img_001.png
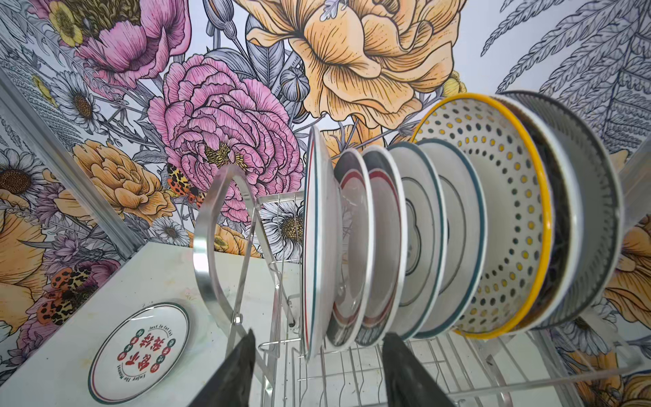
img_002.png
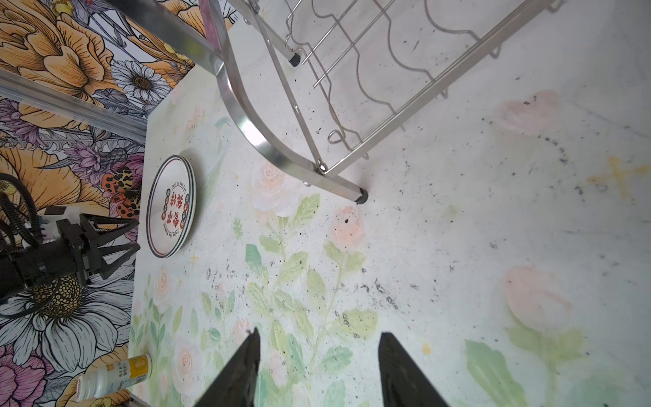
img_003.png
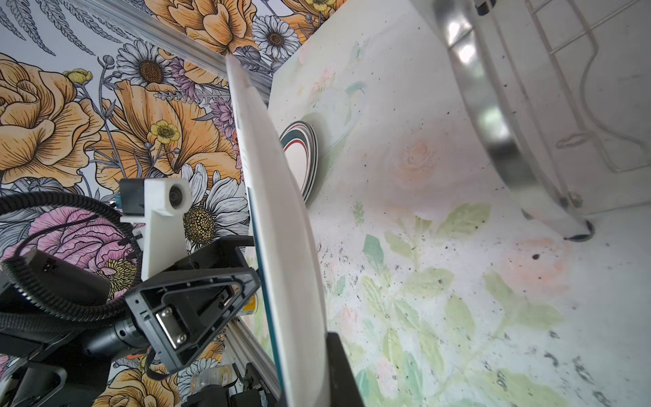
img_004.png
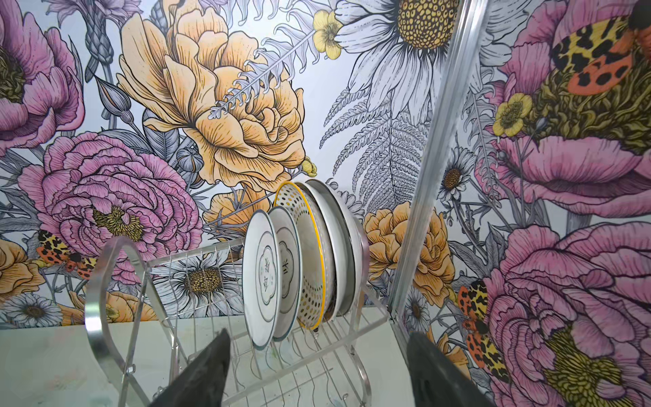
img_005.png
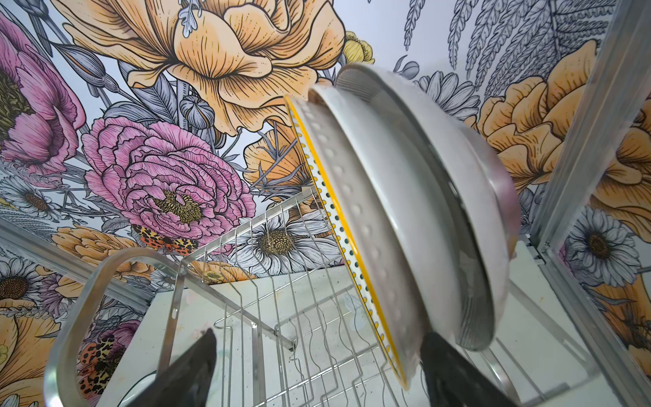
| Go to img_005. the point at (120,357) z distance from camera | 30 in |
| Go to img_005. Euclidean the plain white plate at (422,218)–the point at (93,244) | 34 in |
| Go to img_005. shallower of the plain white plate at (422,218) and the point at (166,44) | The plain white plate at (422,218) |
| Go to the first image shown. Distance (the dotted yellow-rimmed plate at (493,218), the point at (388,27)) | 11 in |
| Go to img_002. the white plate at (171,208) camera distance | 20 in |
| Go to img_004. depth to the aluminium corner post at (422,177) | 21 in |
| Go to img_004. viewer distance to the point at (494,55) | 15 in |
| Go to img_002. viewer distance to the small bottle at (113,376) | 17 in |
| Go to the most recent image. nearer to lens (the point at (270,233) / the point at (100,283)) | The point at (100,283) |
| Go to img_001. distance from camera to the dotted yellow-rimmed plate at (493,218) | 7 in |
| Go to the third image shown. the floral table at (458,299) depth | 9 in |
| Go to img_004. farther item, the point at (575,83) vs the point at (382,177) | The point at (382,177) |
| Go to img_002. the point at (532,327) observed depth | 6 in |
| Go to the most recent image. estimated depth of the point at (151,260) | 11 in |
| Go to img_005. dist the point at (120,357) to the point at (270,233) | 28 in |
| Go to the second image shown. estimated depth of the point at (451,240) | 8 in |
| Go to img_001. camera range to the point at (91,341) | 22 in |
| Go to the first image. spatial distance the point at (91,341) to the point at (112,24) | 26 in |
